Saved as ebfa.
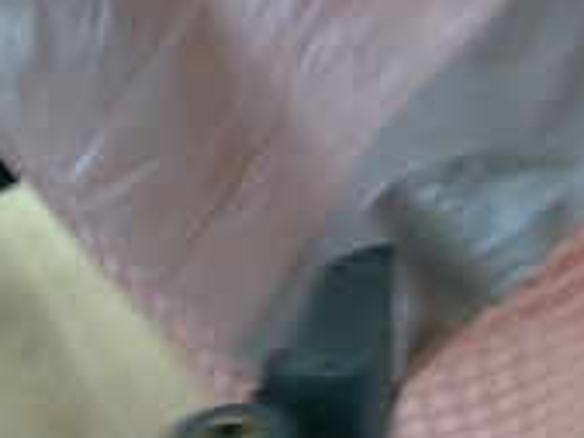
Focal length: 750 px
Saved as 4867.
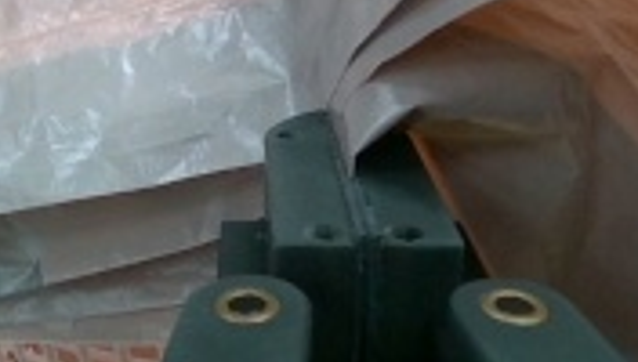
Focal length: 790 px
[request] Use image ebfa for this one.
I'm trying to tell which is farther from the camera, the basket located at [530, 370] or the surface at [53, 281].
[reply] The surface at [53, 281]
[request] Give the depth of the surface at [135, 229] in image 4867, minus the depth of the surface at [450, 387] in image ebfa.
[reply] -10.5cm
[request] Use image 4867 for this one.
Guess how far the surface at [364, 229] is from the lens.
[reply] 8.1cm
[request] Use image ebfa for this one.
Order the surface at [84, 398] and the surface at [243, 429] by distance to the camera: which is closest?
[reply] The surface at [243, 429]
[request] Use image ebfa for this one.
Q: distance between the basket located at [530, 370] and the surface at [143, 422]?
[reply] 21.8cm
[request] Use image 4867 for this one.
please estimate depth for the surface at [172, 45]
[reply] 11.9cm
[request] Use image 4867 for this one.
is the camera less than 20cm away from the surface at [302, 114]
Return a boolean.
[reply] True
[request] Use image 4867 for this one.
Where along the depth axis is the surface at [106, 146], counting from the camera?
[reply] 10.8cm
